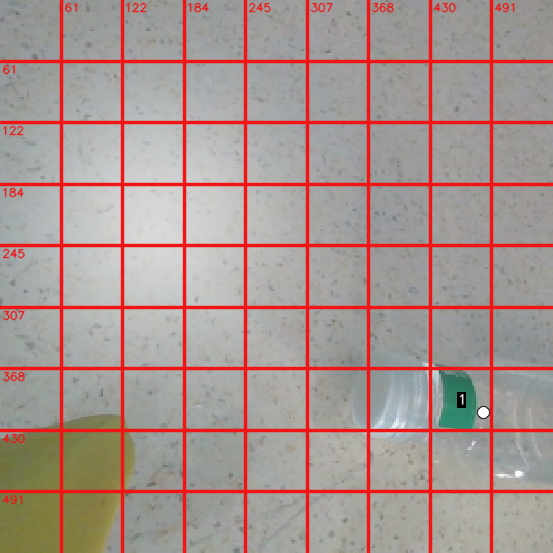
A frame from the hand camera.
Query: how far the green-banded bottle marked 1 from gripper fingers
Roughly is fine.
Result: Approx. 5 inches
